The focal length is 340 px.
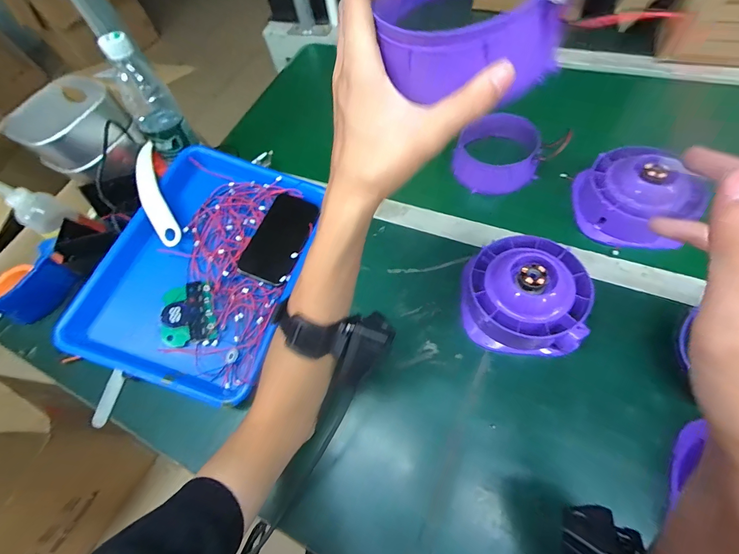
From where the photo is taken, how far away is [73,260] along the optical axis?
1.627ft

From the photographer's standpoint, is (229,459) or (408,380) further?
(408,380)

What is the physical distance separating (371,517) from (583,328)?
292 millimetres

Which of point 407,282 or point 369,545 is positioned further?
point 407,282

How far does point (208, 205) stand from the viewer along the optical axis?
51.1cm

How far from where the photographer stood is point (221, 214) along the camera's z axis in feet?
1.65

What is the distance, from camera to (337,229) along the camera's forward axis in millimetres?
245

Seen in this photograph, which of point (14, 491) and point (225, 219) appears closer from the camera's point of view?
point (225, 219)

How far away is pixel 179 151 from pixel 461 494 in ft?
1.93

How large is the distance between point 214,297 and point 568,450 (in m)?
0.46

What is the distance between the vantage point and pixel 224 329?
0.45m

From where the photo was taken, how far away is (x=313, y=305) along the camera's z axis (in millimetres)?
279

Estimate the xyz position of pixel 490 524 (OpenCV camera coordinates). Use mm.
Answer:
(116, 236, 324)

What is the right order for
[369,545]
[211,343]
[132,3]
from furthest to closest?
[132,3] → [211,343] → [369,545]

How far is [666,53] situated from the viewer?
0.57m

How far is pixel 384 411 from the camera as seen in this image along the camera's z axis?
1.277ft

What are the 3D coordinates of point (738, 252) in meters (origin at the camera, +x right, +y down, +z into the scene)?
(0.125, -0.008, 0.116)

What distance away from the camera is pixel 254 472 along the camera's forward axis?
0.951 feet

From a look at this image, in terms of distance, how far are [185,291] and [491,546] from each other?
453 mm

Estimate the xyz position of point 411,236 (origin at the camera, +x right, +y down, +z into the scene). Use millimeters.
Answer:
(64, -60, 507)

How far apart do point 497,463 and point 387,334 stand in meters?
0.19

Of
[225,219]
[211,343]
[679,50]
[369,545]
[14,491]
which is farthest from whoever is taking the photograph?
[14,491]
